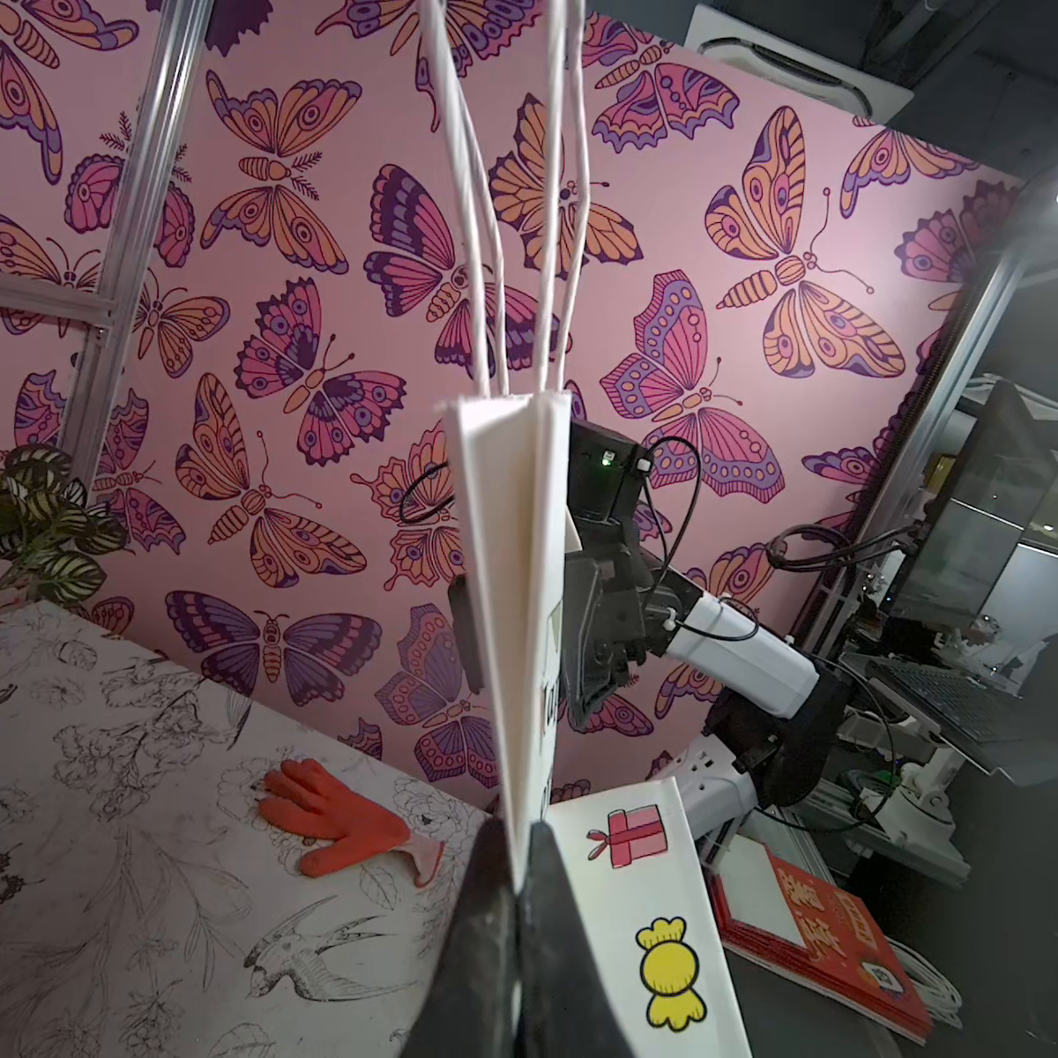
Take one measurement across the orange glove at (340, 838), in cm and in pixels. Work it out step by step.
True size ~ 9.7 cm
Endpoints: (316, 876), (367, 799)
Size in pixels = sqrt((367 - 316)**2 + (876 - 799)**2) = 92 px
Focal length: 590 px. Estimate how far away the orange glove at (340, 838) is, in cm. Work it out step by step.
Depth = focal length * true size / size in pixels = 590 * 9.7 / 92 = 62.2 cm
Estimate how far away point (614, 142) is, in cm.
70.5
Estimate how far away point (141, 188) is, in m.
0.754
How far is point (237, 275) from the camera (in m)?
0.781
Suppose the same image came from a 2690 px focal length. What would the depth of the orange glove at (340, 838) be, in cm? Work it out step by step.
Depth = focal length * true size / size in pixels = 2690 * 9.7 / 92 = 283.6 cm
